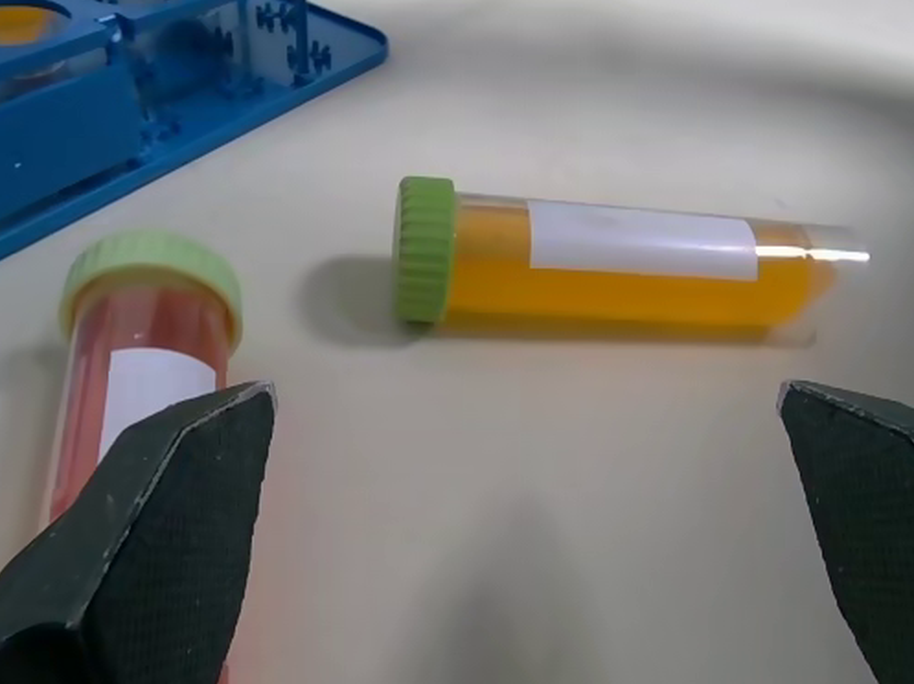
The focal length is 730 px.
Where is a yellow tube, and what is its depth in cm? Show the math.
Position in the image: (607, 263)
Endpoints: (621, 325), (634, 210)
Size in pixels = √((634 - 621)² + (325 - 210)²) = 116 px
Physical size ≈ 2.8 cm
Depth = focal length × physical size / size in pixels = 730 × 2.8 / 116 = 17.6 cm
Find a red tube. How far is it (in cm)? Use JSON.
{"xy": [131, 383], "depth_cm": 12.3}
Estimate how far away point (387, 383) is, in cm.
16.4
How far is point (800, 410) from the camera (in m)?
0.10
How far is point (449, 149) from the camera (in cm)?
23.8
